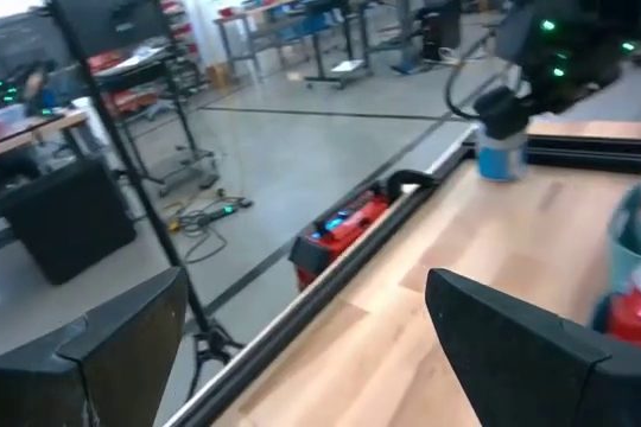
What forward advance puts the fingertips level with the teal bin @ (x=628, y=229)?
25.1 centimeters
To center the gripper on the teal bin, go left or right?
right
